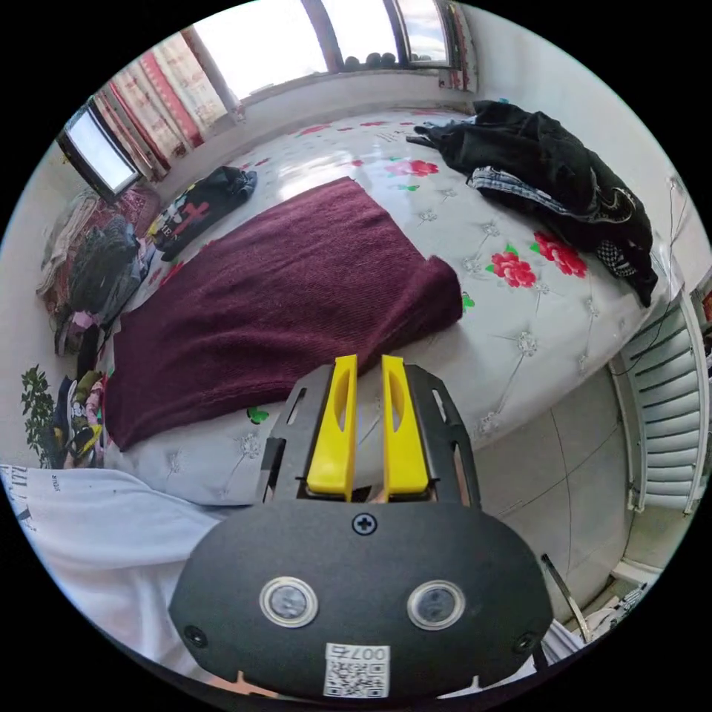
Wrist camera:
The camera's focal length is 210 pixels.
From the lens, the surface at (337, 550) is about 0.039 meters away.
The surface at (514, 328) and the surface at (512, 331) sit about 0.008 meters from each other.
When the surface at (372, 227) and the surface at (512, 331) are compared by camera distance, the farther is the surface at (372, 227).
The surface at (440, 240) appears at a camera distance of 0.302 meters.
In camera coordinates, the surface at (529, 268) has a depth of 0.258 meters.
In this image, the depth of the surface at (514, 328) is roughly 0.235 meters.
